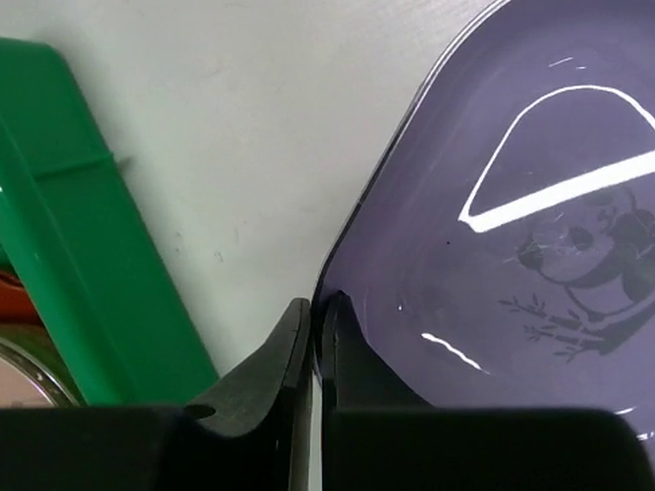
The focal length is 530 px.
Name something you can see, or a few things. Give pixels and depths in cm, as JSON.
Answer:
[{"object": "lavender dish", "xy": [555, 250], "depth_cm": 15.7}]

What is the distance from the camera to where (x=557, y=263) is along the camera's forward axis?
0.158 metres

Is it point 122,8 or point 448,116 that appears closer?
point 448,116

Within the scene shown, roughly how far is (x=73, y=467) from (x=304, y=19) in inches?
6.28

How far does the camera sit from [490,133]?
15.3 centimetres

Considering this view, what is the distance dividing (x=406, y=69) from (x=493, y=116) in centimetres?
3.1

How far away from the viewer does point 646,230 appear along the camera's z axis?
14.9 centimetres

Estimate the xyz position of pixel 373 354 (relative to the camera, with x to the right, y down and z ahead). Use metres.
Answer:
(0.009, 0.020, 0.100)

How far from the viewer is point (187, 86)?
188mm

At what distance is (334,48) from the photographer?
6.55 inches

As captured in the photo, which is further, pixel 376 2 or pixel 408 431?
pixel 376 2

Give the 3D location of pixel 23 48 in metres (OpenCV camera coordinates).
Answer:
(-0.101, -0.065, 0.176)

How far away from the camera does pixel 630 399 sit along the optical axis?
16.4 centimetres

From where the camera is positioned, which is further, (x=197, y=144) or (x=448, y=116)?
(x=197, y=144)

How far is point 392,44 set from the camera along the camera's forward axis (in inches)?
6.30

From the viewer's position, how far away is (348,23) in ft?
0.533

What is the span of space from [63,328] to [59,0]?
0.122 metres

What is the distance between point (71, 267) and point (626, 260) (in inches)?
6.42
